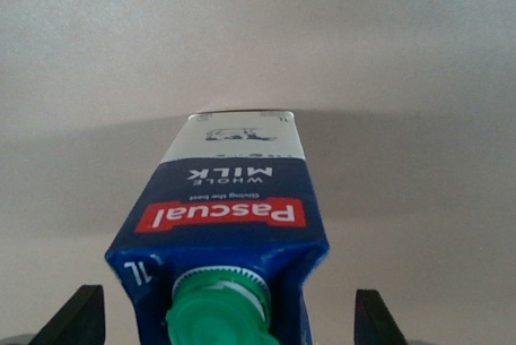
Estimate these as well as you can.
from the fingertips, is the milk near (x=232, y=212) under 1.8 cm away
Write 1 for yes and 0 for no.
0
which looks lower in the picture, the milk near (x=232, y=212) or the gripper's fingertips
the gripper's fingertips
